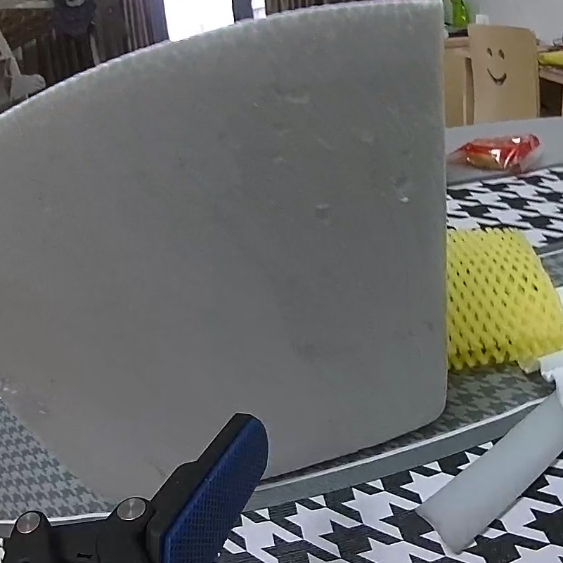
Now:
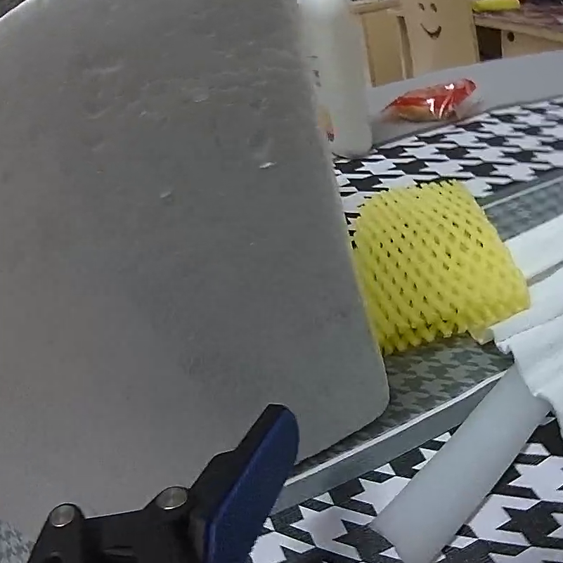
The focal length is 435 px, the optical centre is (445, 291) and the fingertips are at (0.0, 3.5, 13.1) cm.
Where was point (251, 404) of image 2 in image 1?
[346, 390]
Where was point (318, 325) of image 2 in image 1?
[410, 333]
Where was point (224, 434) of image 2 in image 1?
[323, 413]
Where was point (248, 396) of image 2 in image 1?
[346, 383]
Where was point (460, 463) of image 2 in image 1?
[499, 467]
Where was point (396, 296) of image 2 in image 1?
[459, 321]
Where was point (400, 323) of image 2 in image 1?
[461, 345]
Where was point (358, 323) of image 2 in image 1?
[439, 336]
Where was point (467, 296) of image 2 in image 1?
[521, 330]
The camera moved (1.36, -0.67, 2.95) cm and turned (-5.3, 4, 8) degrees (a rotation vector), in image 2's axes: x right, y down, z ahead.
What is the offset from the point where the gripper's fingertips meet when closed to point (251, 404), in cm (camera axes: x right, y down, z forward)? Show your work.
Match in image 1: (346, 390)
Lens distortion: too large to triangulate
Estimated depth ≈ 11.6 cm
Right of the camera ≈ -5.7 cm
Down from the camera ≈ 3.3 cm
From the fingertips = (right, down, depth) − fingertips = (-5.7, 3.3, 11.6) − (0.0, 3.5, 13.1) = (-5.7, -0.2, -1.5) cm
If I closed now, would that point be between the fingertips? no
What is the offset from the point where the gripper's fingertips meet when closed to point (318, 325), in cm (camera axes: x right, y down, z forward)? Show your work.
Match in image 1: (410, 333)
Lens distortion: small
With the camera's turn undone = (410, 333) rotated by (5.3, -4, -8) degrees = (383, 300)
Shift in x = 383 − 318 = 65 px
Pixels from centre = 383 − 445 = -62 px
Depth = (focal length × move right − pixels from centre × move ahead) / shift = (435 × 1.36 − (-62) × 2.95) / 65 = (591.6 − (-182.9)) / 65 = 774.5 / 65 = 11.9 cm
Right of the camera = (x − centre x) × depth / focal length = (318 − 445) × 11.9 / 435 = -3.5 cm
Down from the camera = (y − centre y) × depth / focal length = (325 − 291) × 11.9 / 435 = 0.9 cm
From the fingertips = (right, down, depth) − fingertips = (-3.5, 0.9, 11.9) − (0.0, 3.5, 13.1) = (-3.5, -2.6, -1.2) cm
If I closed now, would that point be between the fingertips? no
